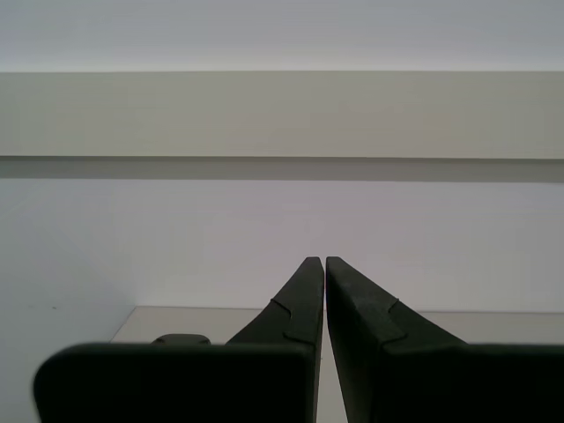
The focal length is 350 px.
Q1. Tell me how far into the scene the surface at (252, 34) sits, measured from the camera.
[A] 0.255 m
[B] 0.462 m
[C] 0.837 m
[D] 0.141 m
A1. [B] 0.462 m

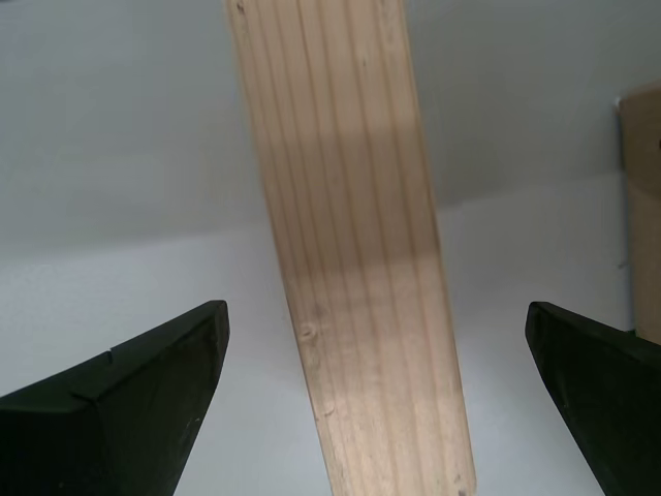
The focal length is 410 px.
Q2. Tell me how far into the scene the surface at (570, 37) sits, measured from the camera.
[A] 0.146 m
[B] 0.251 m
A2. [A] 0.146 m

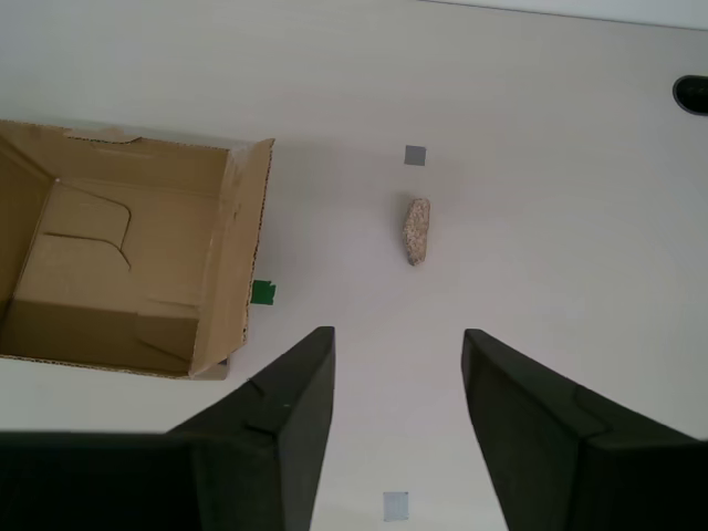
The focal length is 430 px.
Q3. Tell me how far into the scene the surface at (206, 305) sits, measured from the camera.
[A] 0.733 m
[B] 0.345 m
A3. [B] 0.345 m

